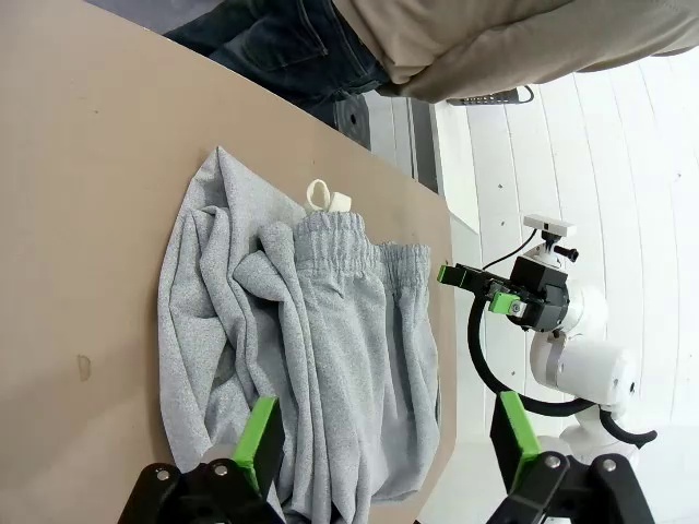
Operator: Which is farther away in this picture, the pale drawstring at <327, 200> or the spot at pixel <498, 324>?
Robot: That's the spot at pixel <498, 324>.
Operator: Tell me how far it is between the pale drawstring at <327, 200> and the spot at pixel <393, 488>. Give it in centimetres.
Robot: Approximately 26.2 centimetres.
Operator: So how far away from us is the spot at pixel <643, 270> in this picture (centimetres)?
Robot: 145.2 centimetres from the camera.
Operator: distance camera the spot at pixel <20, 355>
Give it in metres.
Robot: Estimated at 0.120 metres.
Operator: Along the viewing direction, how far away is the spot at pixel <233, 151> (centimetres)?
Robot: About 25.1 centimetres.
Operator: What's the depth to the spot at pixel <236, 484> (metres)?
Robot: Approximately 0.083 metres.
